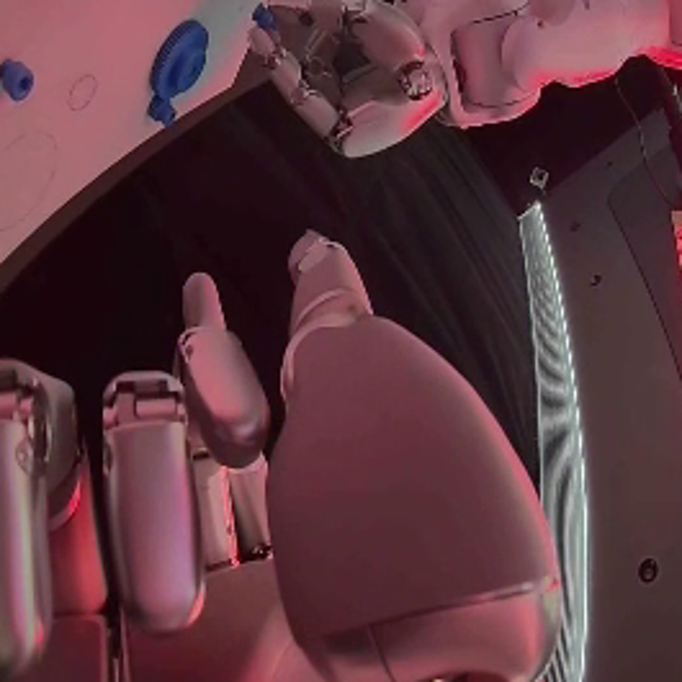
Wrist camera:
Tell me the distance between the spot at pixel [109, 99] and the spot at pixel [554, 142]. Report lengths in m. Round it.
About 3.6 m.
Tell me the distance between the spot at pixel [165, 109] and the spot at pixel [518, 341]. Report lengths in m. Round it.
About 2.3 m.
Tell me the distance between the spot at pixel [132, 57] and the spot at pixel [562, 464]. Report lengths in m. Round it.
About 2.5 m.
